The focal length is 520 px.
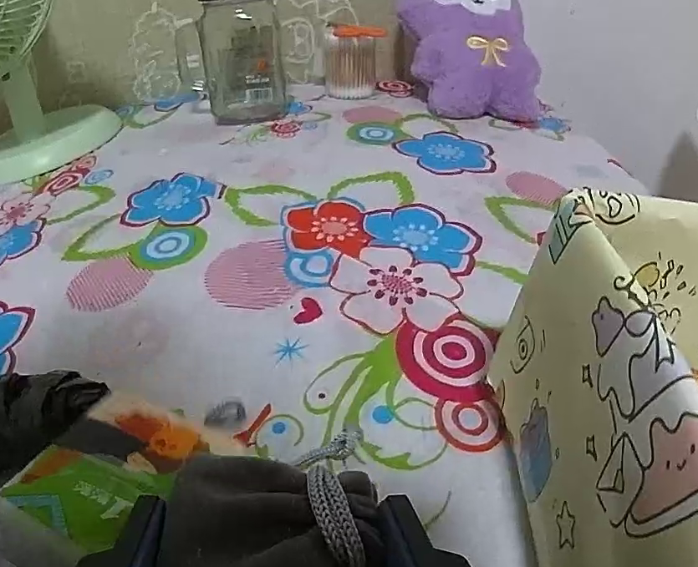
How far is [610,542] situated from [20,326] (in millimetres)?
290

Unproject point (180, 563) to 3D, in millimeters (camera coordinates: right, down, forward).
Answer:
(-34, 57, 90)

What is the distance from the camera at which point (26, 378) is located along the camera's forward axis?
0.606ft

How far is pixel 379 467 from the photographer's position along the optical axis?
182 millimetres

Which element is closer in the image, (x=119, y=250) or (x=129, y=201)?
(x=119, y=250)

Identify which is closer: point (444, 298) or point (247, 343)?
point (247, 343)

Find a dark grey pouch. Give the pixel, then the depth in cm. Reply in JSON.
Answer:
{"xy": [258, 542], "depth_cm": 10.0}

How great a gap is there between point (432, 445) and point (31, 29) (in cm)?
43.6

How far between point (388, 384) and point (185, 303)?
114 mm

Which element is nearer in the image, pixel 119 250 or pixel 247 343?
pixel 247 343

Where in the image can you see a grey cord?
[333, 512]

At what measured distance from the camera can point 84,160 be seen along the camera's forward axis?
43.7cm

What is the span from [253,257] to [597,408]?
21.5 cm

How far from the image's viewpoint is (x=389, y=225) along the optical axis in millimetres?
317

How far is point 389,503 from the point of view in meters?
0.106

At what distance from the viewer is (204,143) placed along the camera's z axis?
1.446ft

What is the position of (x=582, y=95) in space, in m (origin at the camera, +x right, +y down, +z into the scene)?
(0.329, -0.272, 0.636)

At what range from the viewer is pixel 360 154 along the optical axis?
0.409m

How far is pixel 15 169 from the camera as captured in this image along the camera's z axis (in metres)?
0.419
